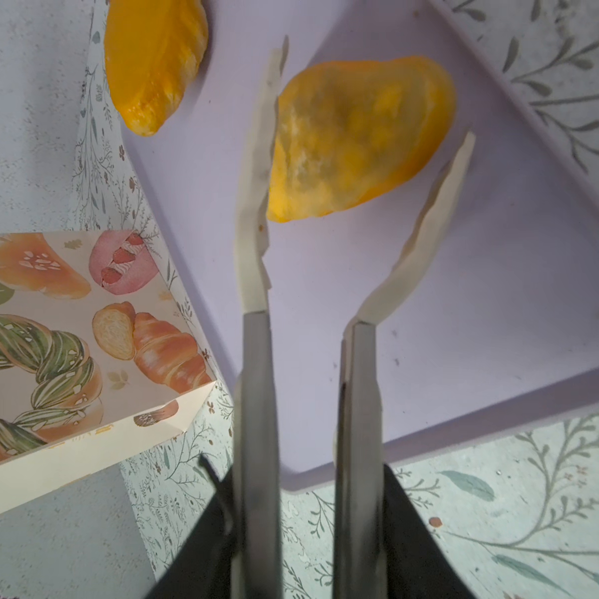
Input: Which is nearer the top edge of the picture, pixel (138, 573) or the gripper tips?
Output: The gripper tips are closer to the top edge than pixel (138, 573).
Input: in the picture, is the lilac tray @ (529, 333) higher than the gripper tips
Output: Yes.
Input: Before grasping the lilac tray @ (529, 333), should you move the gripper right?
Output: yes
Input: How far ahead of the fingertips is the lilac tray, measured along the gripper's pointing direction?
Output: 5.3 centimeters in the pointing direction.
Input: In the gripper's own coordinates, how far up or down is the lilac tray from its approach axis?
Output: Move 1.1 centimeters up.
